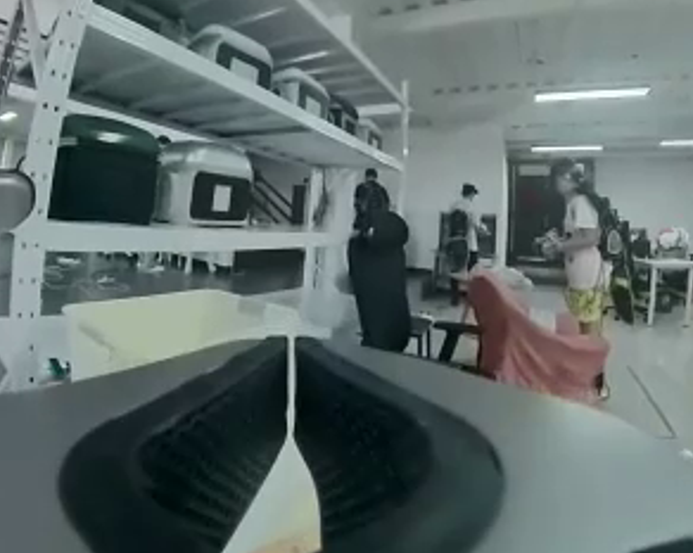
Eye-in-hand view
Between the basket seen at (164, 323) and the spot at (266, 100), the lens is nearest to the basket seen at (164, 323).
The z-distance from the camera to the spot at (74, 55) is 43.0 centimeters.
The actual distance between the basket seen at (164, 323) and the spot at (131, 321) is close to 7.9 centimeters.
